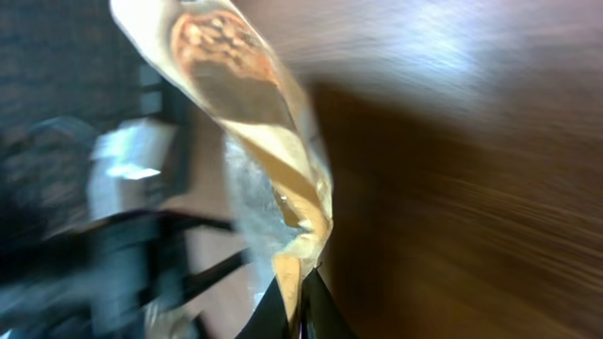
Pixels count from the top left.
What's the depth to the spot at pixel [292, 71]?
Options: 21 centimeters | 35 centimeters
21 centimeters
Which one is more distant from the lens: the spot at pixel [357, 206] or the spot at pixel [220, 292]?
Options: the spot at pixel [220, 292] | the spot at pixel [357, 206]
the spot at pixel [220, 292]
How far away from the viewer does the spot at pixel [39, 285] sit?
Options: 13 centimeters | 9 centimeters | 18 centimeters
18 centimeters
The spot at pixel [413, 34] closer than the spot at pixel [522, 272]?
Options: No | Yes
No
Quick one: depth of the spot at pixel [444, 318]?
Options: 12 centimeters | 50 centimeters | 6 centimeters | 25 centimeters
12 centimeters
What is the Euclidean distance between the spot at pixel [39, 285] and the spot at pixel [220, 292]?
Options: 16 centimeters | 33 centimeters | 23 centimeters
23 centimeters
Estimate the distance that separates the spot at pixel [357, 206] and the spot at pixel [522, 272].
Options: 4 centimeters | 14 centimeters | 2 centimeters | 8 centimeters
8 centimeters
